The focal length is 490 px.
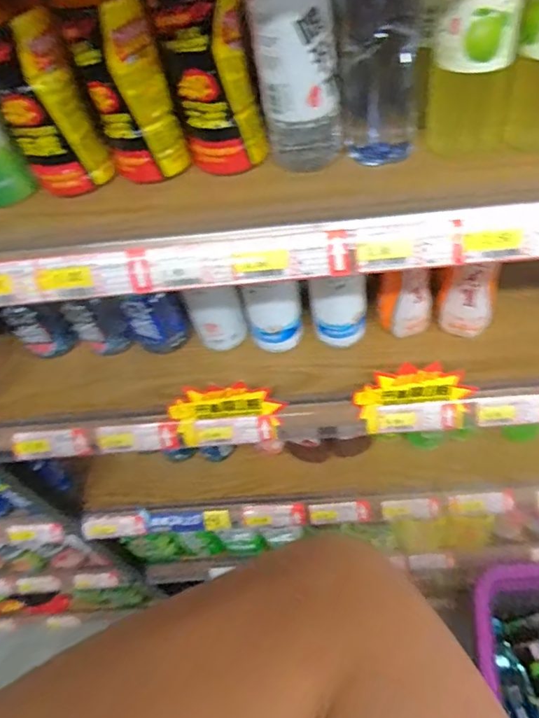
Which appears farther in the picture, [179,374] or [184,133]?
[179,374]

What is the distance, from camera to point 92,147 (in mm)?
438

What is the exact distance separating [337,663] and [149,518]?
0.731 metres

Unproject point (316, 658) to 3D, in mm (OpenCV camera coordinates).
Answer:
(19, 109, 199)

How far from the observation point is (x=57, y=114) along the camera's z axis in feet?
1.328

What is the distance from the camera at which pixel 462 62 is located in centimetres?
33.5

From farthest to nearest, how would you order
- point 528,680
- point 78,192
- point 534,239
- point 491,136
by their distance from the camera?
point 528,680 → point 78,192 → point 491,136 → point 534,239

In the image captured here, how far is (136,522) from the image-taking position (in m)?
0.878

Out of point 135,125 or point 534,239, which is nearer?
point 534,239

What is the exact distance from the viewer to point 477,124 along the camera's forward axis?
1.301 feet

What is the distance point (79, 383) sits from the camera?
70.1cm

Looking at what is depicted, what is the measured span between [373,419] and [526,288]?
0.264 m

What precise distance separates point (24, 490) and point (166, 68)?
695 mm

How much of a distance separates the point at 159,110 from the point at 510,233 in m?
0.312

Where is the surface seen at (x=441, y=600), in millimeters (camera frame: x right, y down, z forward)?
(422, 572, 1241)

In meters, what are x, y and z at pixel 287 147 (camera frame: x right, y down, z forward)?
(0.017, -0.200, 0.437)

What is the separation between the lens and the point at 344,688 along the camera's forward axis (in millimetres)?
193

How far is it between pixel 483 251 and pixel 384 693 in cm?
29.8

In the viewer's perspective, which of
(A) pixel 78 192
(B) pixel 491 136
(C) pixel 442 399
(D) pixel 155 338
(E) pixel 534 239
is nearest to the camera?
(E) pixel 534 239

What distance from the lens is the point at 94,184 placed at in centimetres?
45.3

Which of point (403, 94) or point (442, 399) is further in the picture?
point (442, 399)

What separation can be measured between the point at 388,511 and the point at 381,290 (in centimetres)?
42.0

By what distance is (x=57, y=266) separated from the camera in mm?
410
